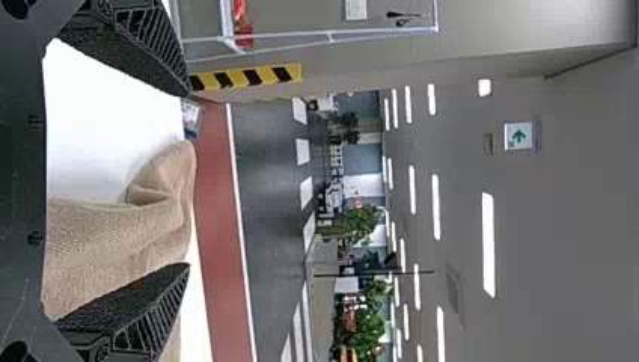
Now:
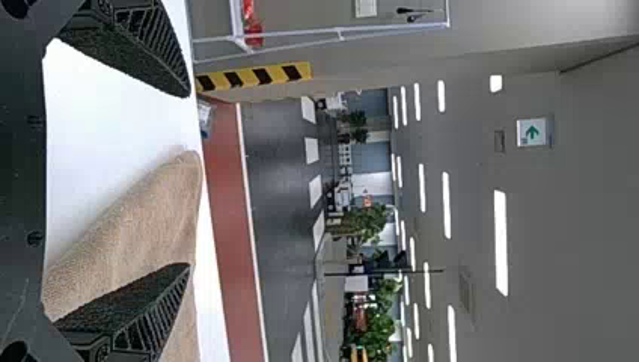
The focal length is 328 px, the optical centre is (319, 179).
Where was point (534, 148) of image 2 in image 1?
[521, 151]
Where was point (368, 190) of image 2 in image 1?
[359, 192]
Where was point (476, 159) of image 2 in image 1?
[465, 161]
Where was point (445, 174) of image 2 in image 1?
[434, 176]
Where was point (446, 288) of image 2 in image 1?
[436, 289]
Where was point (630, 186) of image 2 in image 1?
[611, 189]
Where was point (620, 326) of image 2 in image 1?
[601, 326]
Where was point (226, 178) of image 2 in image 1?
[216, 179]
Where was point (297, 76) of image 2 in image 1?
[287, 77]
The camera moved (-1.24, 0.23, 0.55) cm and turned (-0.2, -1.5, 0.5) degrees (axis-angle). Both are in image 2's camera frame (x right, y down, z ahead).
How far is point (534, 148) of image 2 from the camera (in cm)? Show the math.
Match in image 1: (521, 151)
Lens distortion: small
With the camera's turn undone = (521, 151) rotated by (0.2, 1.5, -0.5) degrees = (533, 148)
Parallax in x = 533 - 534 = -1 px, too small to triangulate
Depth ≈ 304.5 cm
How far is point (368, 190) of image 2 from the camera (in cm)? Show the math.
Match in image 1: (359, 192)
Lens distortion: small
With the camera's turn undone = (359, 192) rotated by (0.2, 1.5, -0.5) degrees = (368, 191)
Parallax in y = 191 - 190 = 1 px, too small to triangulate
Depth ≈ 1076.5 cm
